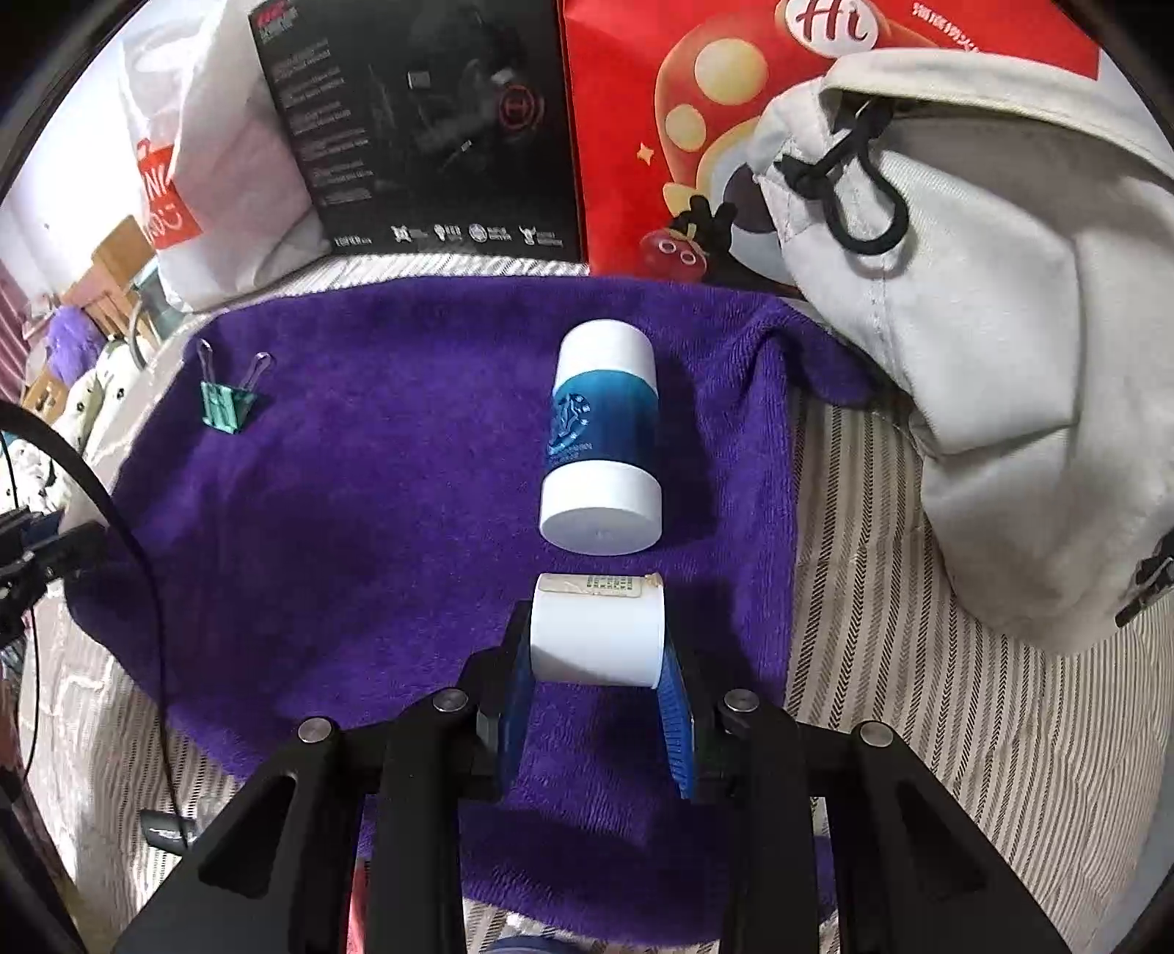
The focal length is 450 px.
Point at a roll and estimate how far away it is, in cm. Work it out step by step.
Location: (596, 630)
Endpoints: (530, 631), (664, 631)
Apparent size = 664 - 530 = 134 px
True size ≈ 3.1 cm
Distance = focal length × true size / apparent size = 450 × 3.1 / 134 = 10.4 cm
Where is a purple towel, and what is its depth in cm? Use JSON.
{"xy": [336, 551], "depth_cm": 15.4}
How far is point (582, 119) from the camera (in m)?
0.150
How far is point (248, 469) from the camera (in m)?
0.177
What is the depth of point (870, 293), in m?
0.090
